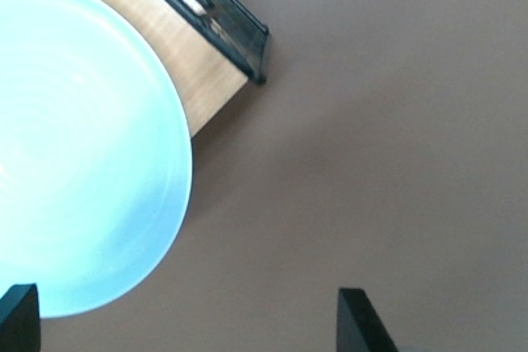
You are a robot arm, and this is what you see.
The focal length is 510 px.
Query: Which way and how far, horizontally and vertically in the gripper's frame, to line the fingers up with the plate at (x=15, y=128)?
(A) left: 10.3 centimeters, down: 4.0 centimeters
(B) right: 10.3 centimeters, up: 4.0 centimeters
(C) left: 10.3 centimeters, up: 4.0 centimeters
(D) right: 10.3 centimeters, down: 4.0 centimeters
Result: (C)
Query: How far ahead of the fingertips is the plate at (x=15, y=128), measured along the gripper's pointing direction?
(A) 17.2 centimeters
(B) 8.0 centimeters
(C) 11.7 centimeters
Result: (C)
